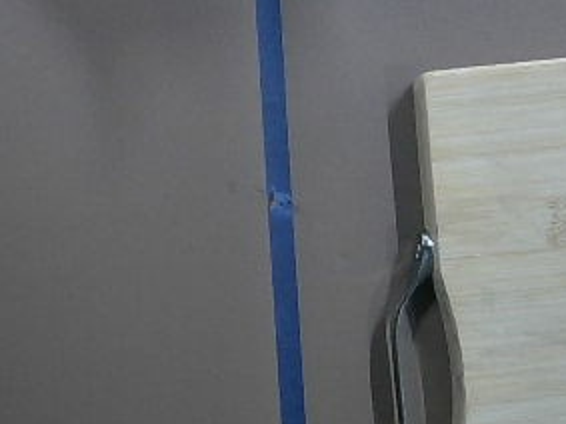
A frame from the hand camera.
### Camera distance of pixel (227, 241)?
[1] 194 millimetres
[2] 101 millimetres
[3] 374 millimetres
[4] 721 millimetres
[3]

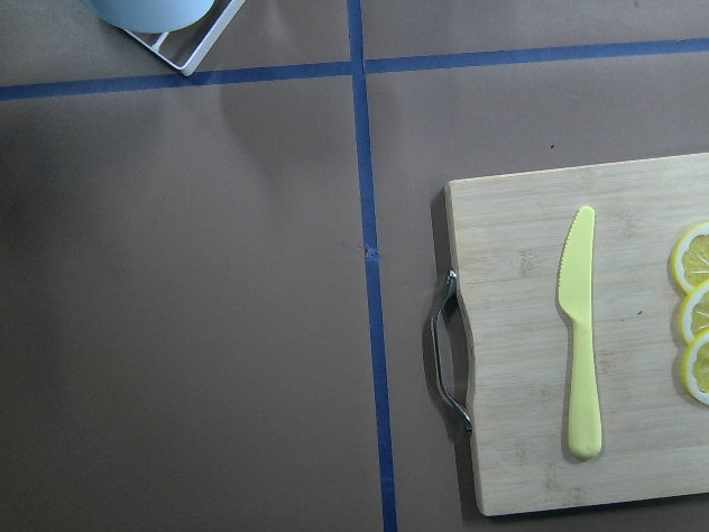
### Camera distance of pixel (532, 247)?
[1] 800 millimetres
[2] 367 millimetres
[2]

